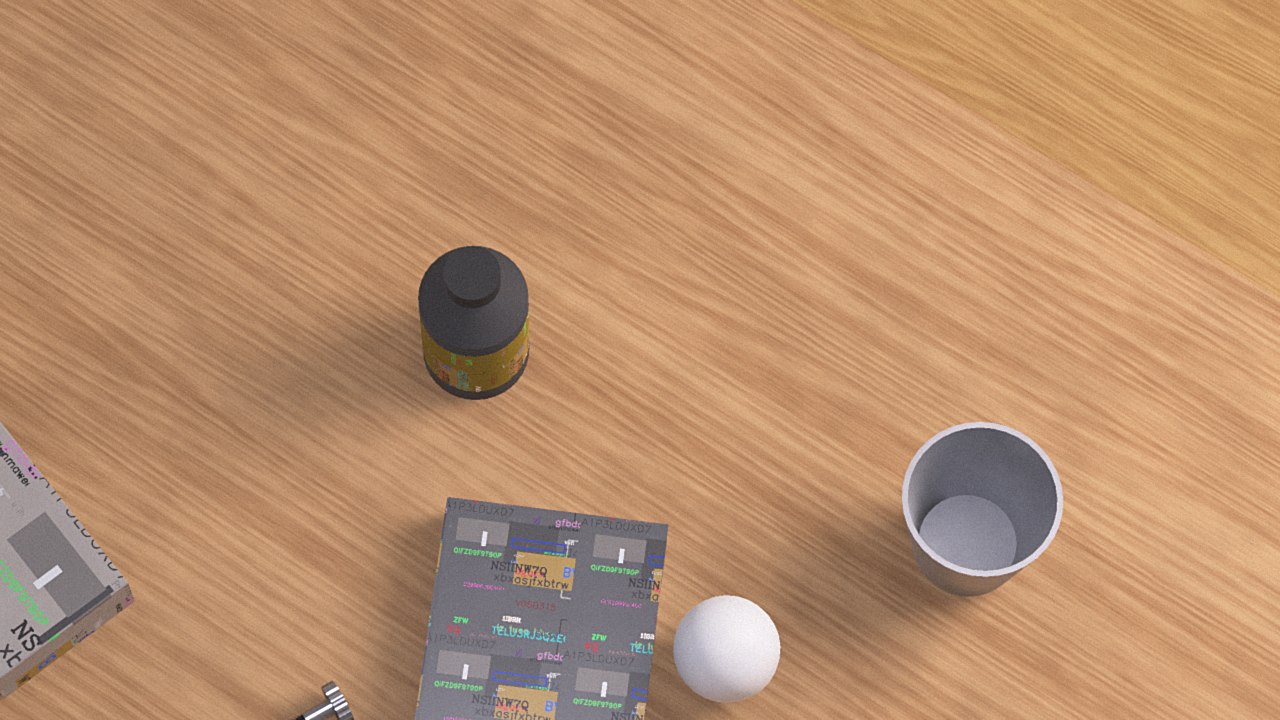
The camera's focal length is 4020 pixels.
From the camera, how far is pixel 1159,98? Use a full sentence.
The z-distance from the camera to pixel 1159,98 is 3.24 m.
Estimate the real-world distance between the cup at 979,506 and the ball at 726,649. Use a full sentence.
The real-world distance between the cup at 979,506 and the ball at 726,649 is approximately 0.18 m.
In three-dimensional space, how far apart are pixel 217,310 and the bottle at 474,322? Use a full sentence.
Pixel 217,310 and the bottle at 474,322 are 0.18 m apart.
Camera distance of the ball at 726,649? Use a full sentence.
From the viewpoint of this photo, the ball at 726,649 is 2.10 m away.
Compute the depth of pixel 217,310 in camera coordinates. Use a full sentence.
From the lens, pixel 217,310 is about 2.22 m away.
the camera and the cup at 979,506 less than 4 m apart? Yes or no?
Yes
